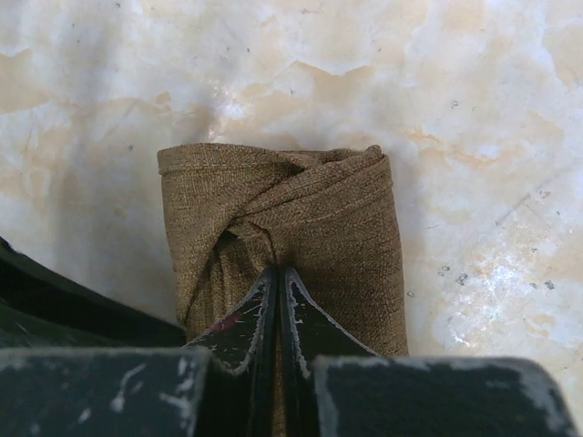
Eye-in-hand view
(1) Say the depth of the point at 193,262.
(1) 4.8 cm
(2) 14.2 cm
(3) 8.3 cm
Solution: 2
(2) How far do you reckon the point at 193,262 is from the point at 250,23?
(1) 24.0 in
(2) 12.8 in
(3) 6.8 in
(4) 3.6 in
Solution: 4
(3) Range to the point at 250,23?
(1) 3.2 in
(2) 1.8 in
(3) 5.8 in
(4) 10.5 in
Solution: 3
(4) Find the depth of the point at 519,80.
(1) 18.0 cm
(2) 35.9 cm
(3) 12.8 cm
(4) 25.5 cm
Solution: 3
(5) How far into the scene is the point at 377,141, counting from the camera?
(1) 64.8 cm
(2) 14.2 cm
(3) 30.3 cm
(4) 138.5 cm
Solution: 2
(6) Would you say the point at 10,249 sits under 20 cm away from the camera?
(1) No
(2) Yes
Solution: 2
